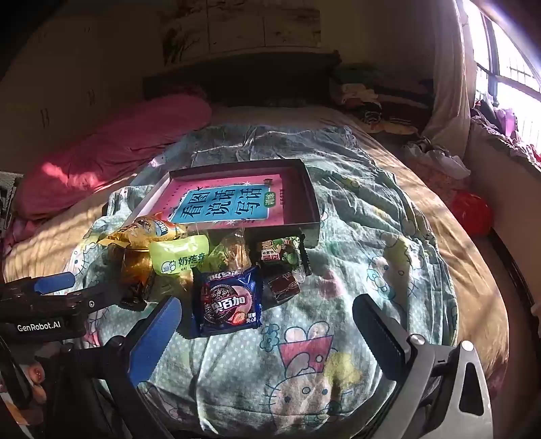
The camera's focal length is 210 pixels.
The point at <277, 258> is how far from the point at <183, 119>? Measure in centimeters. Digits only.
95.6
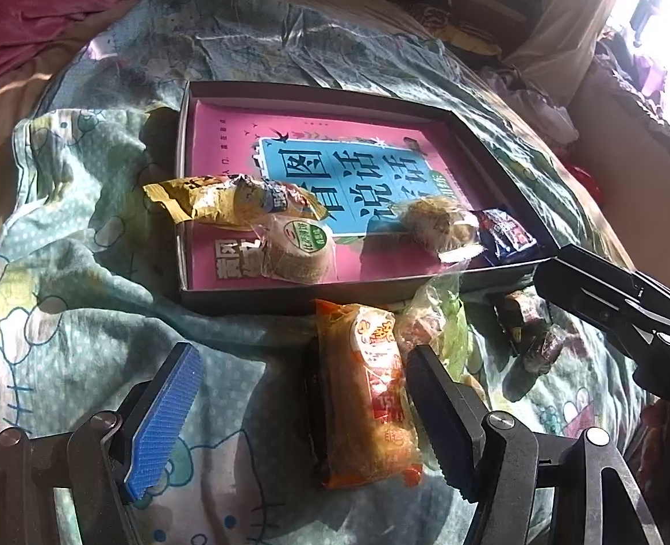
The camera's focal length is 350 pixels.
The point at <393, 20> is how far from the point at <334, 526>? Measure in centimeters. Digits only.
113.3
